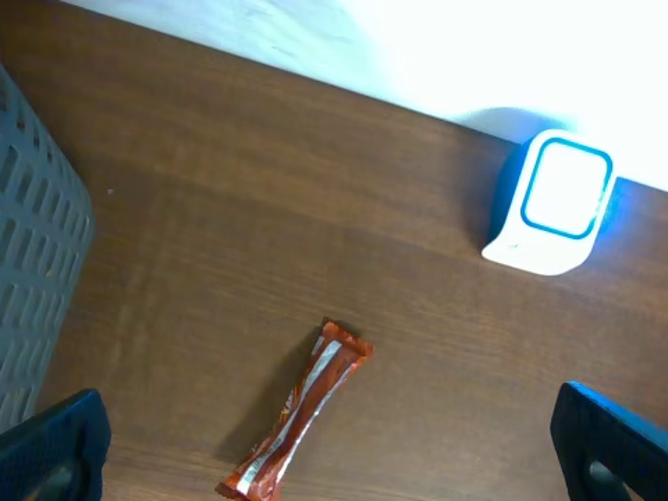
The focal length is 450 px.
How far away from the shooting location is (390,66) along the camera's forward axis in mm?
451

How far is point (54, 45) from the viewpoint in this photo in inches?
18.40

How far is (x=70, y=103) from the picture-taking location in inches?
17.98

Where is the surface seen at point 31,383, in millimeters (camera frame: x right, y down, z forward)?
(-250, 110, 369)

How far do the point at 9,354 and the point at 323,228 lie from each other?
0.927 ft

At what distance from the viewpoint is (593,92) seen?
0.41 meters

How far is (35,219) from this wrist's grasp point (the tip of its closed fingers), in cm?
30.0

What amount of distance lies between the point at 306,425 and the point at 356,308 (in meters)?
0.12

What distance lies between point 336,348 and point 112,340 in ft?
0.69

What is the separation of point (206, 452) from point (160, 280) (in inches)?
6.51

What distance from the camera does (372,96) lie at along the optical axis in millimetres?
508

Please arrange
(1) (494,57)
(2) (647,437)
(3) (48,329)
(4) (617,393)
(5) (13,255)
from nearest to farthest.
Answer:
(2) (647,437) → (5) (13,255) → (3) (48,329) → (1) (494,57) → (4) (617,393)

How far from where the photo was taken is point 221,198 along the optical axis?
1.505ft

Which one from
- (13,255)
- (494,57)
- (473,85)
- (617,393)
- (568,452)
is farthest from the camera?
(617,393)

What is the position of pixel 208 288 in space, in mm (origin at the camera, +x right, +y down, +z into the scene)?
(-122, 37, 438)

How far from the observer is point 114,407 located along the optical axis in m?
0.40

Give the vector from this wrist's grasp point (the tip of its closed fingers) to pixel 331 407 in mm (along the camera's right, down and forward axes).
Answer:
(-1, 116, 336)

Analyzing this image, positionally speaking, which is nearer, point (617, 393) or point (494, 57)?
point (494, 57)

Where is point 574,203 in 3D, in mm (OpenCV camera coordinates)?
(228, -44, 427)

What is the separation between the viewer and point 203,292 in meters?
0.44

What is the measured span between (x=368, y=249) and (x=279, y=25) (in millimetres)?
238

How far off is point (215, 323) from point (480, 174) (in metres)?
0.33

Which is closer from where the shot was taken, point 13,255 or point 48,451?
point 48,451

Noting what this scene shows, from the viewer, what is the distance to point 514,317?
47.6 centimetres

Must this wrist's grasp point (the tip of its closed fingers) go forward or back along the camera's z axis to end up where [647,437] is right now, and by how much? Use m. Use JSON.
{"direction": "back", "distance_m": 0.026}

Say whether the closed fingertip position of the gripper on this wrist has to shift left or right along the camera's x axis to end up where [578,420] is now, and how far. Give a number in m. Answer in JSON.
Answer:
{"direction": "right", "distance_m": 0.048}

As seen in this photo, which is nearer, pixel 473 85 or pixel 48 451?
pixel 48 451
